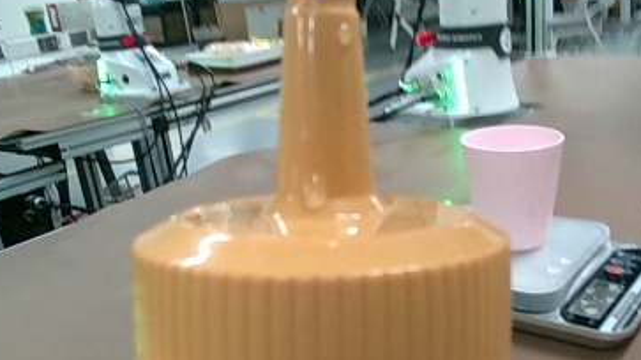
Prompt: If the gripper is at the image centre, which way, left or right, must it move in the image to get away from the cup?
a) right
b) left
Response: b) left

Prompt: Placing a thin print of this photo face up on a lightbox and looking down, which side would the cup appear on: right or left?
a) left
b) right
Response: b) right

